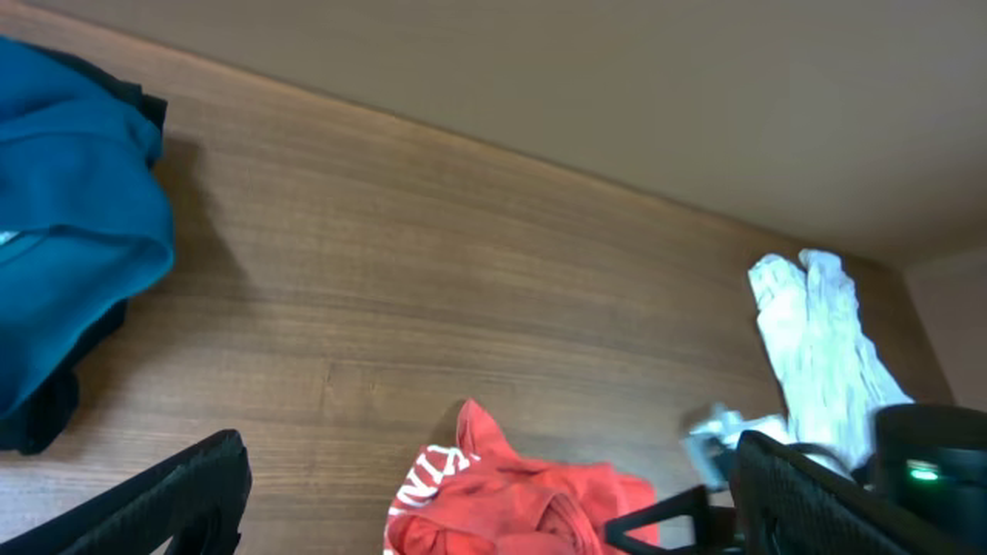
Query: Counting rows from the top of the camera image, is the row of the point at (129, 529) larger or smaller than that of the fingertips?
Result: Larger
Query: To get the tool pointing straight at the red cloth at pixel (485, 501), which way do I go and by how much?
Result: Left: 7 millimeters and down: 239 millimeters
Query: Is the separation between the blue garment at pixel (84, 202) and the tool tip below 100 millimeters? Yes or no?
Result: No
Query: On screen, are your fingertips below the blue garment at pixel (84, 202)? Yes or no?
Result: Yes
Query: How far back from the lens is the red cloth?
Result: 370 millimeters
